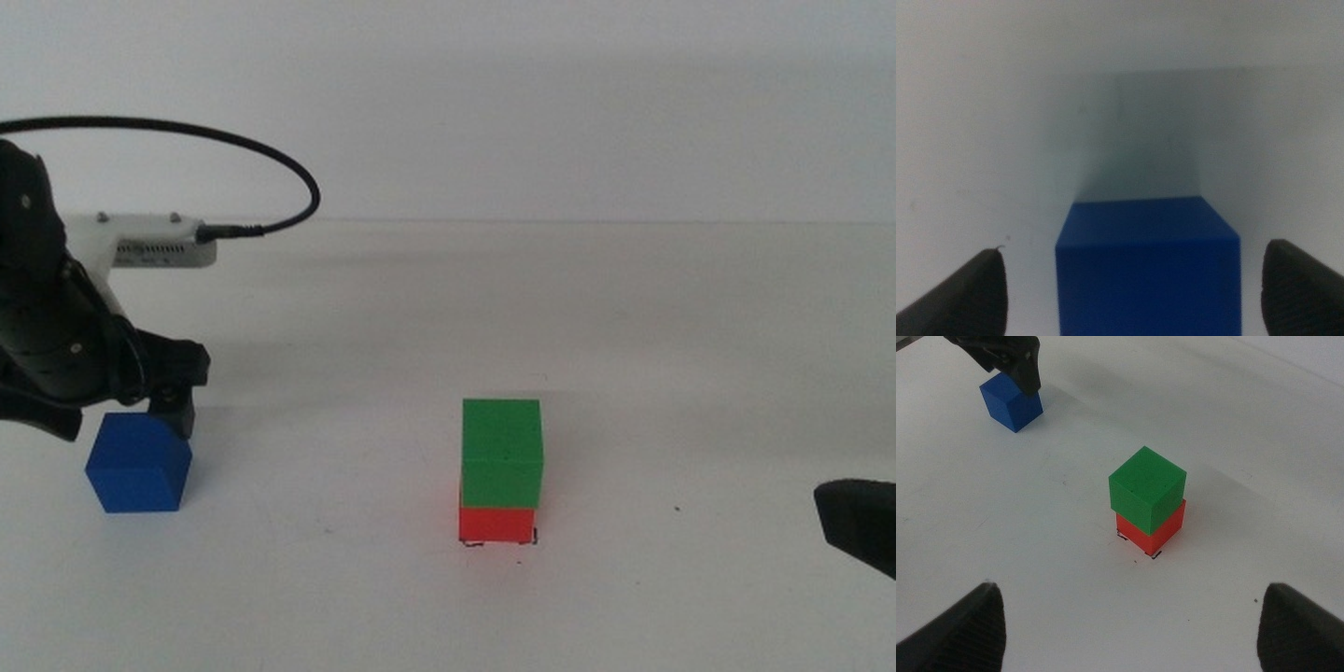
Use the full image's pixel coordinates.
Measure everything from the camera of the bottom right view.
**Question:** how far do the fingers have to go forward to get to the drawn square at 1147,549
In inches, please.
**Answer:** I'd say 11.6 in.

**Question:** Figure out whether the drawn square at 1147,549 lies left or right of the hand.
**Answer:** I'm going with right.

